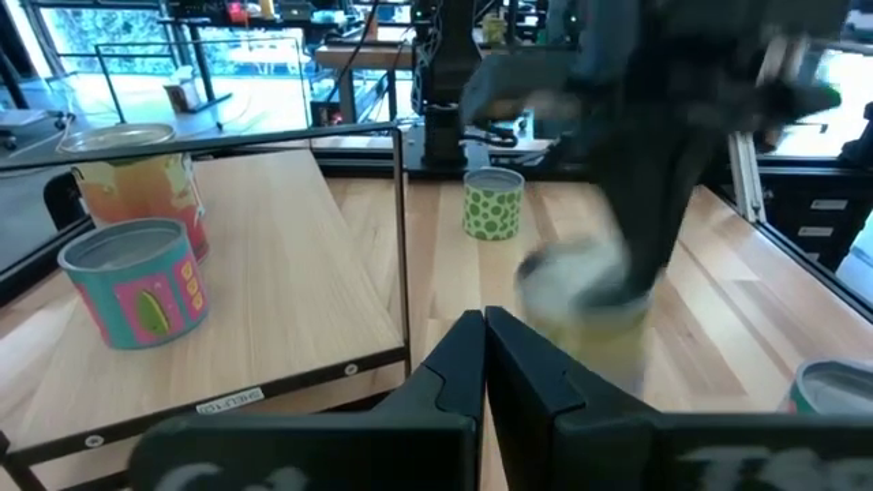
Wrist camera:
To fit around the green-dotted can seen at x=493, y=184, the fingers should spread 6 cm.
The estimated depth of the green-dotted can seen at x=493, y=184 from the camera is 46 cm.
